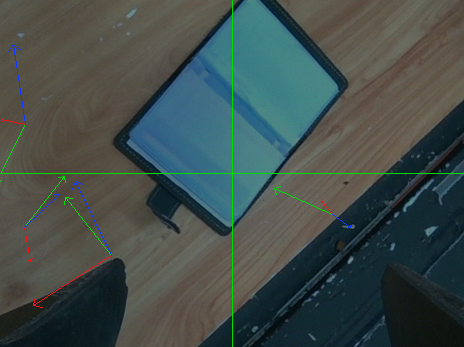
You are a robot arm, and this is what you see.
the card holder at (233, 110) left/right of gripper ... left
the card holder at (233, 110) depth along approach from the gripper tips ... 17.7 centimeters
